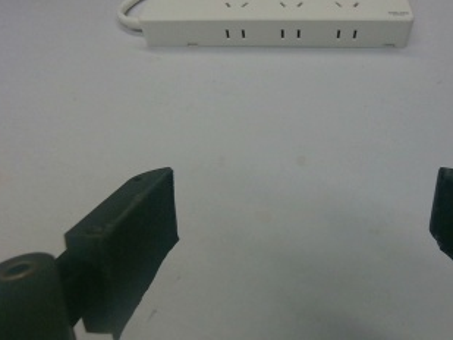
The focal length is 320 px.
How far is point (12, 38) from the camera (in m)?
0.285
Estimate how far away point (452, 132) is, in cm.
20.3
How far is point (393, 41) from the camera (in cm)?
25.1
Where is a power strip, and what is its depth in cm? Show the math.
Location: (192, 16)
Endpoints: (140, 17), (412, 17)
Size in pixels = 412 - 140 = 272 px
Actual size ≈ 21.1 cm
Depth = focal length * actual size / size in pixels = 320 * 21.1 / 272 = 24.8 cm
